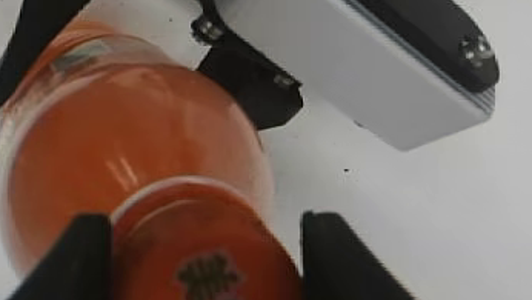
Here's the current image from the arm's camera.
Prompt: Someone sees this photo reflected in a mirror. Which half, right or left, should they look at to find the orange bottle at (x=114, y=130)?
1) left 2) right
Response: 2

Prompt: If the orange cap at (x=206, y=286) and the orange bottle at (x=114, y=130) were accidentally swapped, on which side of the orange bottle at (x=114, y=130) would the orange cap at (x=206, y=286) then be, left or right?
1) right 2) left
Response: 2

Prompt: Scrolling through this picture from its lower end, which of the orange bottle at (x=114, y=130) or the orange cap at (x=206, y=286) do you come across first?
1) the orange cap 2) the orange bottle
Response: 1

